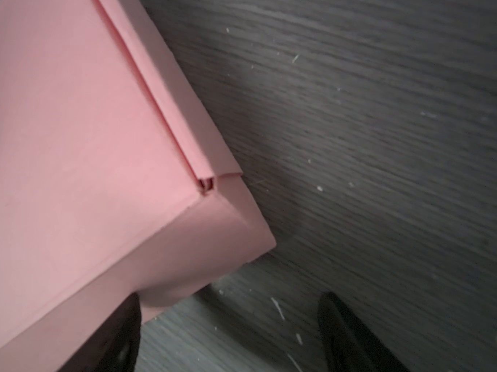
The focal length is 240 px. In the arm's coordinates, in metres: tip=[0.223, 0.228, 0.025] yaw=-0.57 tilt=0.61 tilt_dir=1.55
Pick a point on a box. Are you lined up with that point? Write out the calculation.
Box: pixel (50, 153)
Where the gripper would land if it went straight down: (240, 289)
Gap right in the picture ≈ -0.055 m
Gap up in the picture ≈ 0.055 m
Picture right, in the arm's axes = (cos(yaw), sin(yaw)) = (cos(-0.57), sin(-0.57)) = (0.842, -0.540)
Picture up, in the arm's axes = (-sin(yaw), cos(yaw)) = (0.540, 0.842)
Move = gap right · picture right + gap up · picture up = -0.055 · (0.842, -0.540) + 0.055 · (0.540, 0.842) = (-0.017, 0.076) m
New position = tip + move = (0.223, 0.228) + (-0.017, 0.076) = (0.206, 0.304) m
Distance to move = √((-0.017)² + 0.076²) = 0.078 m
Lined up (within 0.02 m)? 0.078 ≥ 0.02, so no
